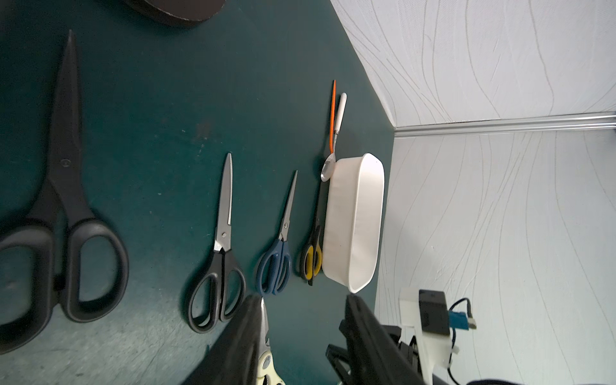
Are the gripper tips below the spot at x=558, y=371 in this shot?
No
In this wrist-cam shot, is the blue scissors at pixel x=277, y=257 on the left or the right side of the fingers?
Left
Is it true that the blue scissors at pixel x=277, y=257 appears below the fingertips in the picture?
No
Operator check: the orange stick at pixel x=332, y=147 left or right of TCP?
Right
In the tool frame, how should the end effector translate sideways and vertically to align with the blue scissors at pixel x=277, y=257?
Left 1.5 inches, then down 4.9 inches
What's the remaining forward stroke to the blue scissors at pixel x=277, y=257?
6.3 inches
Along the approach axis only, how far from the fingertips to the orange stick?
12.8 inches
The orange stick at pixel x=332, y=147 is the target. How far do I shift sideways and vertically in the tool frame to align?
Right 2.0 inches, then down 1.3 inches
